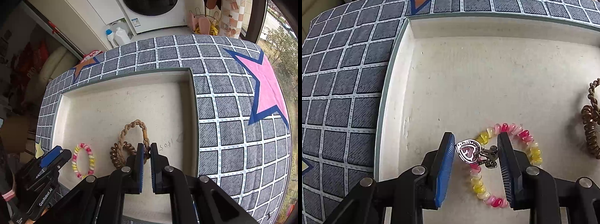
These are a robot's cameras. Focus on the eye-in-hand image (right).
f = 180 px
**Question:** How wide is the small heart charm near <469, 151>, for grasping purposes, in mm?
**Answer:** 17 mm

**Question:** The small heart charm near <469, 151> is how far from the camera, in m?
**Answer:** 0.125 m

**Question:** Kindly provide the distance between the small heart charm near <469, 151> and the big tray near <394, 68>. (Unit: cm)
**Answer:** 10.0 cm

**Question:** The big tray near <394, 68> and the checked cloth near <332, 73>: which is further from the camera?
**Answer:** The checked cloth

